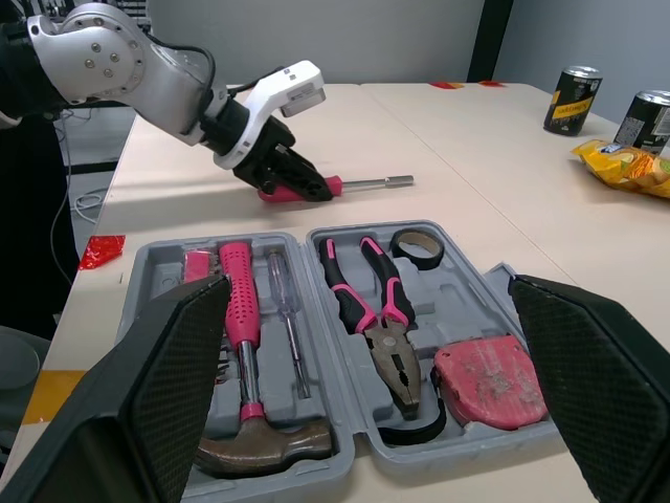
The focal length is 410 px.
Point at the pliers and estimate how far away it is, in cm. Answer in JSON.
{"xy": [394, 356], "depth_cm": 24.3}
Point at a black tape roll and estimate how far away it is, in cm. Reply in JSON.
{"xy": [429, 241], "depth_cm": 34.8}
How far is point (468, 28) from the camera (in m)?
0.86
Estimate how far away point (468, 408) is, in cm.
21.7
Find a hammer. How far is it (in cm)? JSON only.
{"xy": [262, 450], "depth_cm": 19.3}
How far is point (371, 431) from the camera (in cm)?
20.6
